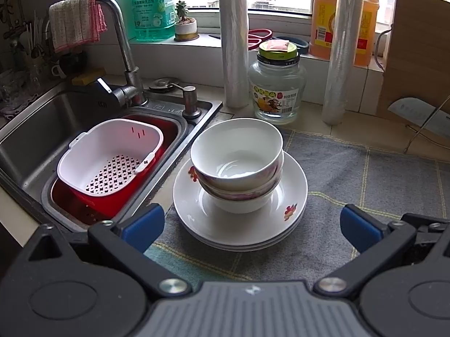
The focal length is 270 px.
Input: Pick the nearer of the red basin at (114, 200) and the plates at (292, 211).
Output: plates
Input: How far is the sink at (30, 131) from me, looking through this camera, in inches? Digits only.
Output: 25.2
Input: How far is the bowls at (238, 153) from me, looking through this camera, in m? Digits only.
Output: 0.358
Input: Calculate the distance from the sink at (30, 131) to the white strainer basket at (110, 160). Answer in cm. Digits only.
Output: 39.3
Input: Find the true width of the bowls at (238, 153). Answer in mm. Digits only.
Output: 105
